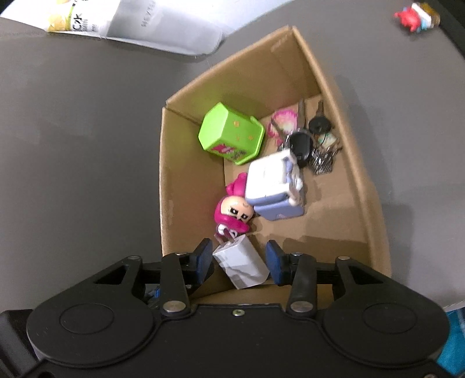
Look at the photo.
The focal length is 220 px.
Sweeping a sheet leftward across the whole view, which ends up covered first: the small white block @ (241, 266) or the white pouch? The small white block
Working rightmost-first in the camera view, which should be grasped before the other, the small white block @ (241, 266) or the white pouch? The small white block
